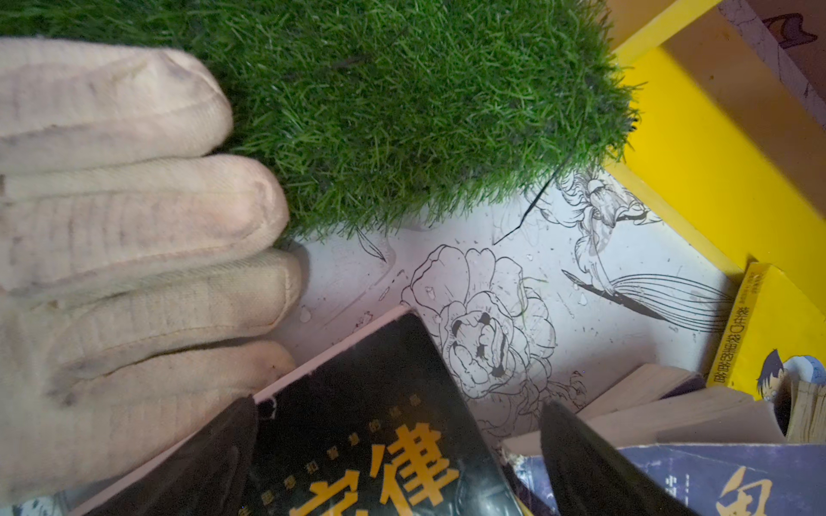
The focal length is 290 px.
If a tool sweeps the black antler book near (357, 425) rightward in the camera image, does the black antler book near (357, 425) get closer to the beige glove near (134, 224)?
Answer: No
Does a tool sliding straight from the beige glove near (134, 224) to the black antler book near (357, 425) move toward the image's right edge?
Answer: Yes
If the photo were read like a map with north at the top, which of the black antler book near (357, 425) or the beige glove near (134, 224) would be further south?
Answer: The black antler book
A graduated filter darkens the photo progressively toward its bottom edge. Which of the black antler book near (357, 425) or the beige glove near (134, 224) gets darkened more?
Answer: The black antler book
